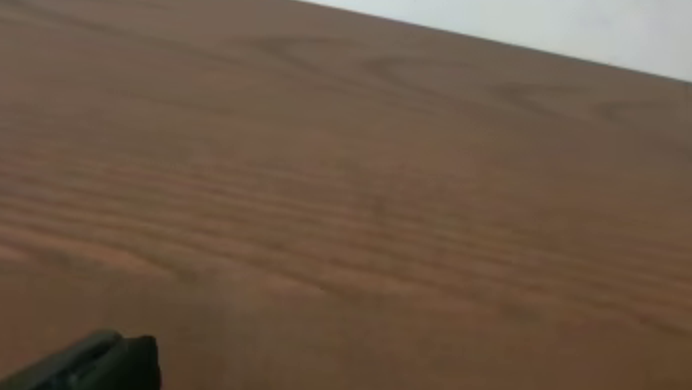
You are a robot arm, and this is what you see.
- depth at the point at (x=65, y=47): 0.455 m
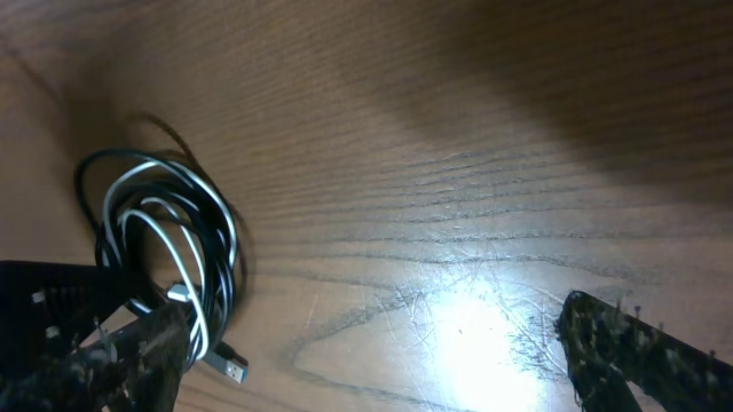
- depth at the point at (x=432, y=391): 0.187 m
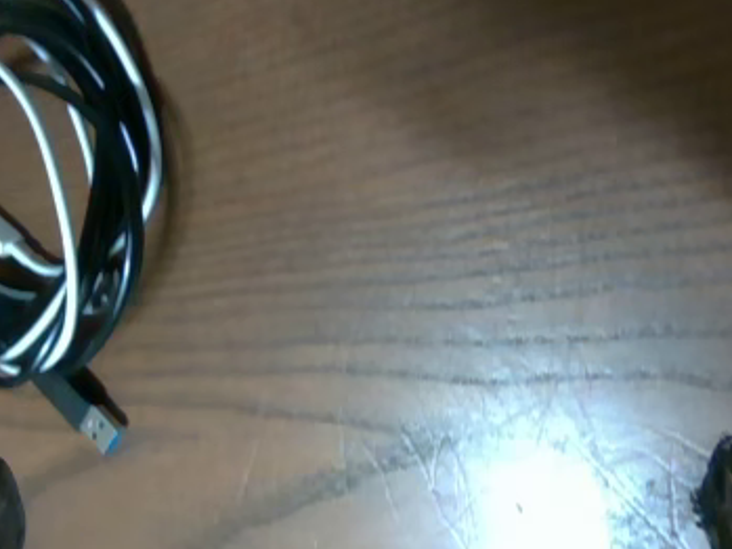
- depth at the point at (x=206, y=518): 0.218 m
